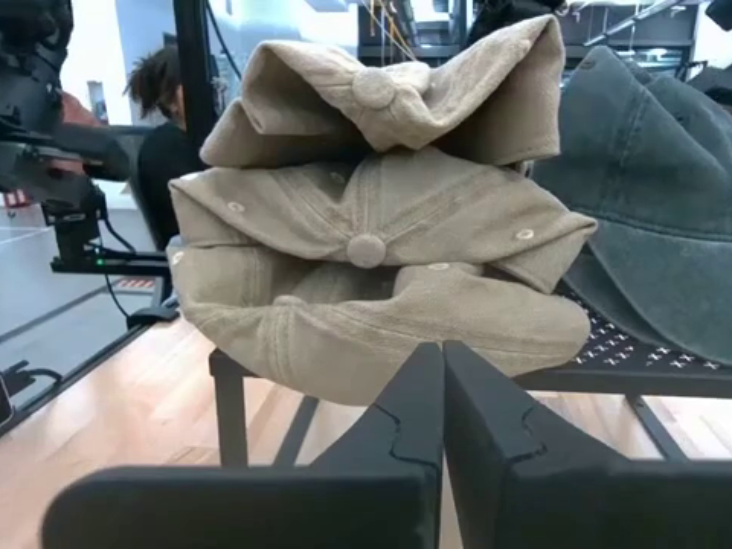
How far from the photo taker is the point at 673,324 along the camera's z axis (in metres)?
0.25

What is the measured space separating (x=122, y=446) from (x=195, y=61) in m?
0.38

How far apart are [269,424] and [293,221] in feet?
0.86

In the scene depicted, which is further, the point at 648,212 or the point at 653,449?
the point at 653,449

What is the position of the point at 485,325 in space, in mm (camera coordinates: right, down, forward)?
(48, 21, 197)

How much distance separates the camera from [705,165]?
0.26 metres

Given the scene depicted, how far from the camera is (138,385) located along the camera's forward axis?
1.634 ft

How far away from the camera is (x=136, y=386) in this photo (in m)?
0.49

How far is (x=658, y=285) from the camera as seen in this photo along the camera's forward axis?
0.26 m

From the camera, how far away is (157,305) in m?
0.69

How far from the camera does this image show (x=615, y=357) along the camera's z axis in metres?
0.24

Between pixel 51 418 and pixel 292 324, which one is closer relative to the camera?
pixel 292 324

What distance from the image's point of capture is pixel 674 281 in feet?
0.84

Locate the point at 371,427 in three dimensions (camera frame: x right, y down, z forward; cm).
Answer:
(0.1, 2.1, 6.7)

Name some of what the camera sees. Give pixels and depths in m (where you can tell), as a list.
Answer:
- tan hats (368, 261)
- green hat (690, 229): 0.266 m

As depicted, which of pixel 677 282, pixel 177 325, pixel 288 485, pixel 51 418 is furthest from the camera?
pixel 177 325

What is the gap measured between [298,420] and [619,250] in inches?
11.44

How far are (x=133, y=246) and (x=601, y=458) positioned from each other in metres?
0.89
